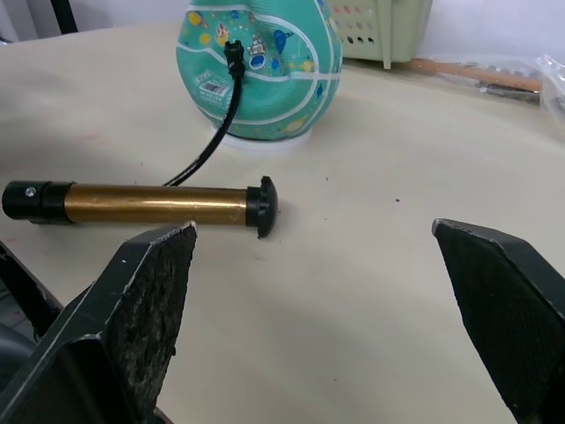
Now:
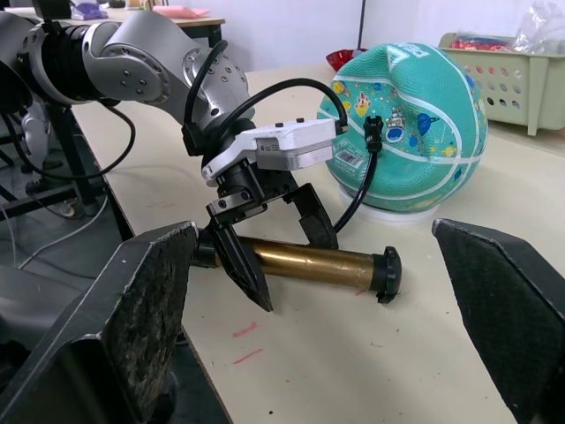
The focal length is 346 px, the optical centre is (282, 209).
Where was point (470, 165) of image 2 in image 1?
[329, 82]
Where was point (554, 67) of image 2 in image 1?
[397, 3]
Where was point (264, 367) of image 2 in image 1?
hidden
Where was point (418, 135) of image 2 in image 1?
[277, 56]
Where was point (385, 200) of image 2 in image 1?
[256, 127]
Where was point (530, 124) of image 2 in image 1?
[384, 59]
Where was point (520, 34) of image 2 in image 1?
out of view
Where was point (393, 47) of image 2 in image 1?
out of view
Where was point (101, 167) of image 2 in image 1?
out of view
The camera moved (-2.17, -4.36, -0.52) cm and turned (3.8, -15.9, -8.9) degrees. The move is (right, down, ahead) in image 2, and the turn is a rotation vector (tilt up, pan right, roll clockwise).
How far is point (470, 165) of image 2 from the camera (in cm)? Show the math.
Same point in image 1: (329, 82)
Lens distortion: small
Without the rotation = (329, 82) rotated by (-3.8, 15.9, 8.9) degrees = (450, 115)
Disparity in y = 115 - 165 = -50 px
Pixels from centre = 115 - 209 = -94 px
Depth = (focal length * move down - pixels from centre * move ahead) / disparity = (346 * (-4.36) - (-94) * (-0.52)) / (-50) = (-1508.56 - 48.88) / (-50) = -1557.44 / (-50) = 31.1 cm
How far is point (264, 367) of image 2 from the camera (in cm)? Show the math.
Same point in image 1: hidden, so can't triangulate
Estimated depth ≈ 23.2 cm
